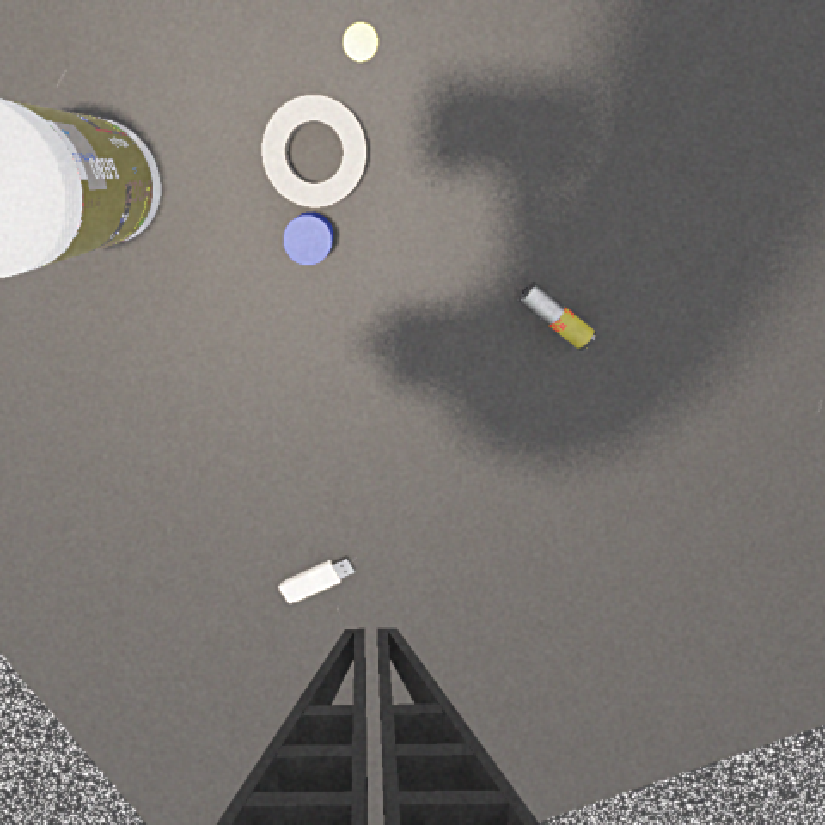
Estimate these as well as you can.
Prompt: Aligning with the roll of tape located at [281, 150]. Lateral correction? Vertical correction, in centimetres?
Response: left: 4.5 cm / up: 8.0 cm

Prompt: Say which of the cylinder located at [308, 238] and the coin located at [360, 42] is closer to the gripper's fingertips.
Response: the cylinder

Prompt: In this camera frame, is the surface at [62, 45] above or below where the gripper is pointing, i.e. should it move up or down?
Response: up

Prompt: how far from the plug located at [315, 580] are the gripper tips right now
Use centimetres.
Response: approximately 36.7 cm

